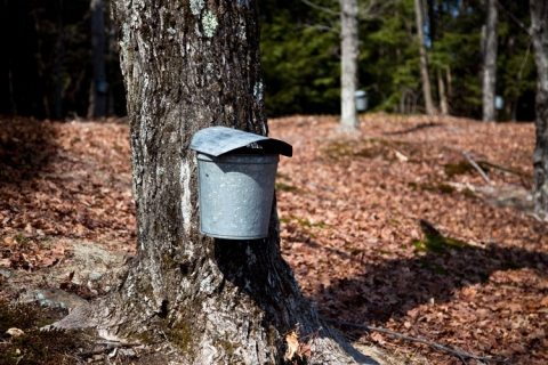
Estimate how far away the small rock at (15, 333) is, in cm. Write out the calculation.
Opposite edges: (7, 329), (23, 335)
Physical size ≈ 9.5 cm
Size in the image = √((23 - 7)² + (335 - 329)²) = 17 px
Focal length ≈ 530 px
Depth = focal length × physical size / size in the image = 530 × 9.5 / 17 = 296.2 cm
